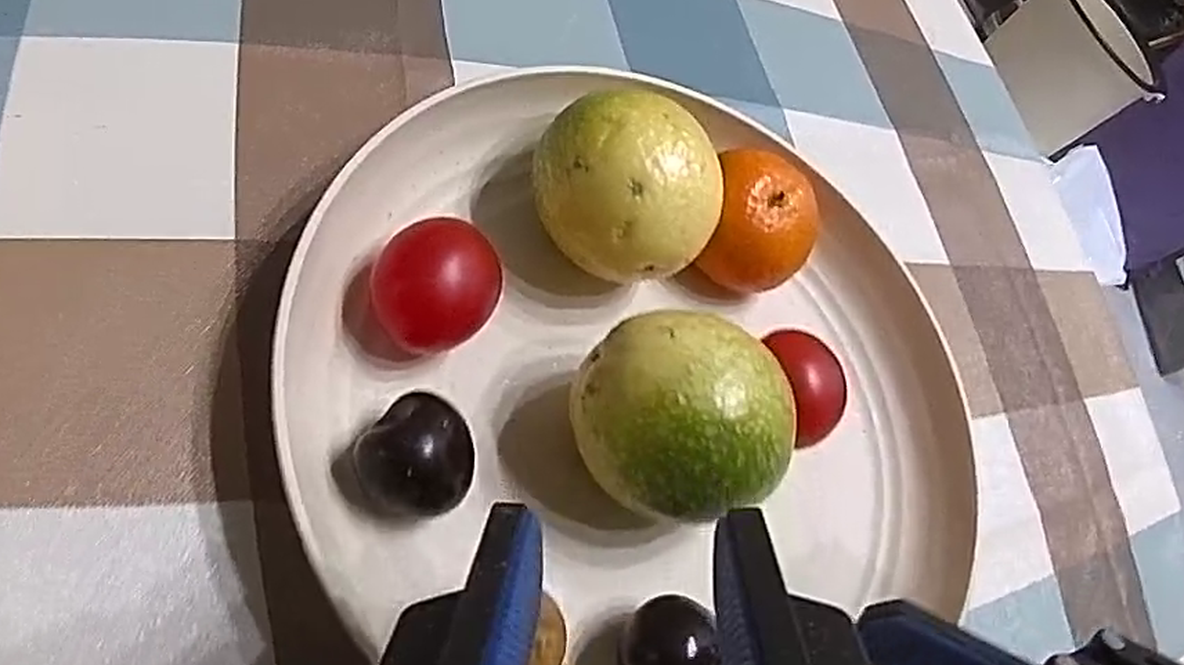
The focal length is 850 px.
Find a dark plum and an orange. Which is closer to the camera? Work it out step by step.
Dark plum: pixel (672, 651), depth ~ 20.8 cm
Orange: pixel (762, 219), depth ~ 27.9 cm
Compare the depths: 20.8 < 27.9
Closer to the camera: dark plum
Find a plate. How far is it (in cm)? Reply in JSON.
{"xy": [912, 541], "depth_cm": 28.3}
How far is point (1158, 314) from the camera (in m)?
1.59
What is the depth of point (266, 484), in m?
0.20
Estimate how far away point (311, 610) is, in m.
0.20
